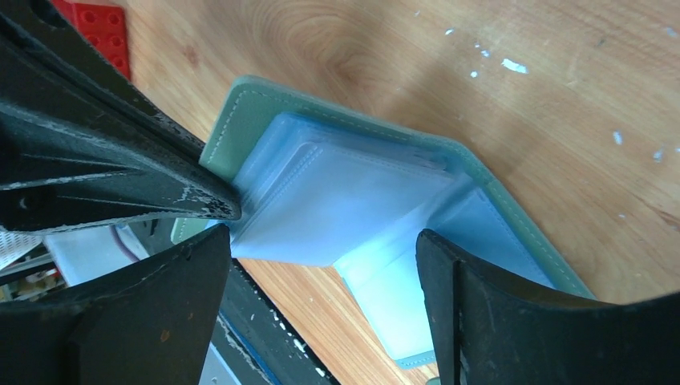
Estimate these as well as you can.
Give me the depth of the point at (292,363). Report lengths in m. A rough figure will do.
Approximately 0.26 meters.
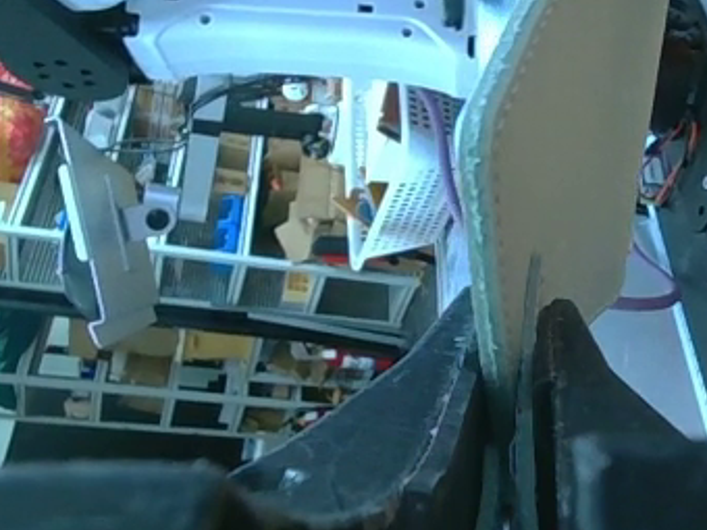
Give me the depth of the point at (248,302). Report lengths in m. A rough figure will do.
Approximately 4.73 meters.
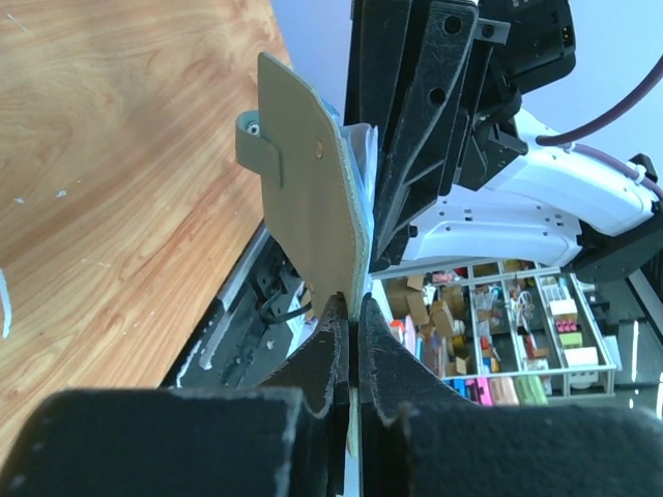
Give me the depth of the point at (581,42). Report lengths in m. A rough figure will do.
Approximately 0.60 meters.
